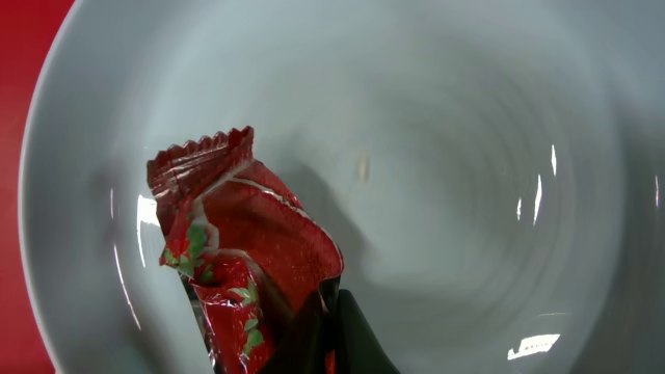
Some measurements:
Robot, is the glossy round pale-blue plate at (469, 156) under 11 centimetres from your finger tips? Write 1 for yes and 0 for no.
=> 1
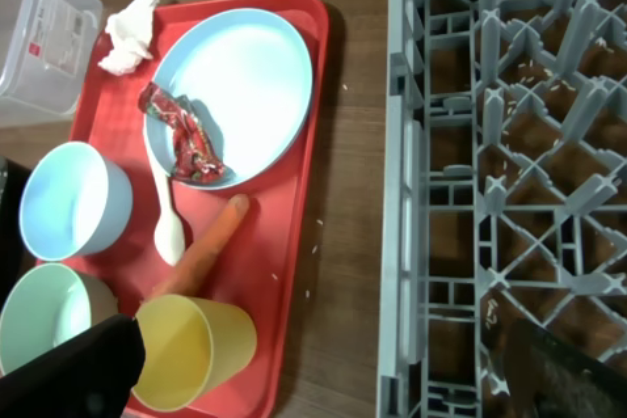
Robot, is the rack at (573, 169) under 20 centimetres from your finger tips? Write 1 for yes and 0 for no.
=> 0
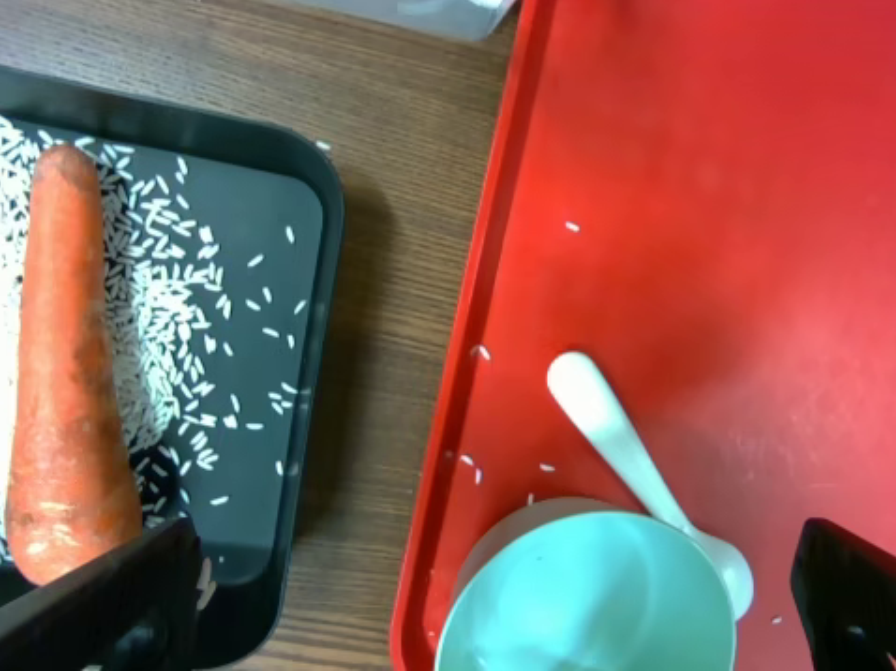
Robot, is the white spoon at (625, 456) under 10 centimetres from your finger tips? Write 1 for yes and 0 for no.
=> 0
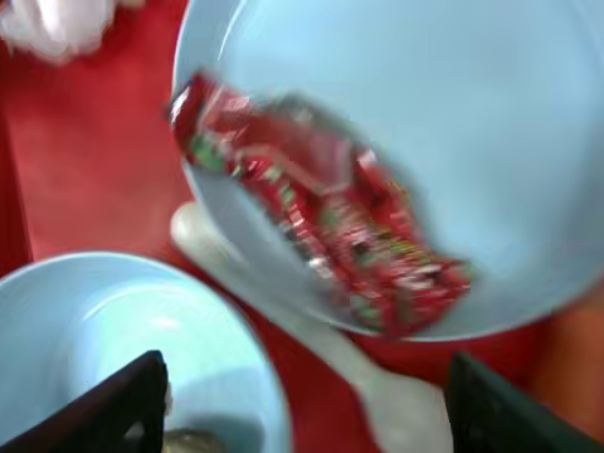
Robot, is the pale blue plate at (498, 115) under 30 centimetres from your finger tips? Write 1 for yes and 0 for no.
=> 1
